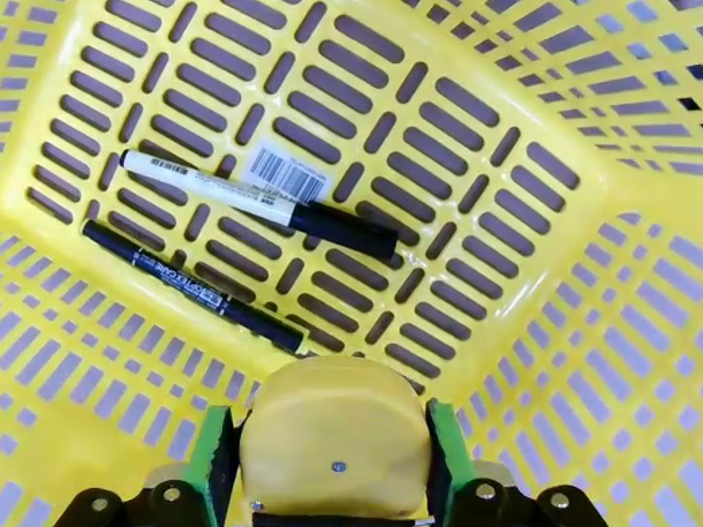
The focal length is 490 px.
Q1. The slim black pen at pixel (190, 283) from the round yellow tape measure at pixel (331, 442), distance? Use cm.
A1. 14.1cm

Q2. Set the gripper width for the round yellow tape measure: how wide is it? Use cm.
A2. 4.9cm

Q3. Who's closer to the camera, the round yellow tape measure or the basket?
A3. the round yellow tape measure

